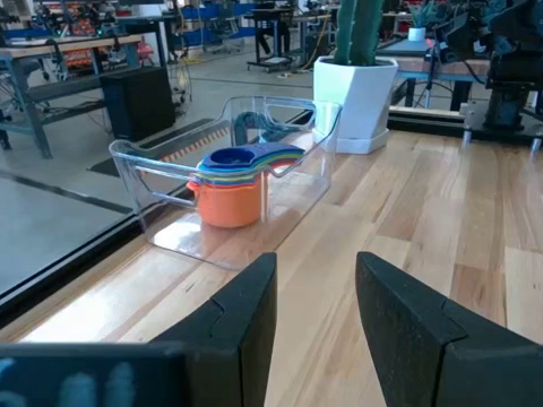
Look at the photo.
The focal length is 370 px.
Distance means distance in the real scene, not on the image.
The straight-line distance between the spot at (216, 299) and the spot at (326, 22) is 535 cm.
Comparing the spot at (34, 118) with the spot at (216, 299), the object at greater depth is the spot at (34, 118).
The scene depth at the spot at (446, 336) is 6 cm.
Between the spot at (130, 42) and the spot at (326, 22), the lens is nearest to the spot at (130, 42).
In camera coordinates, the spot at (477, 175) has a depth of 51 cm.
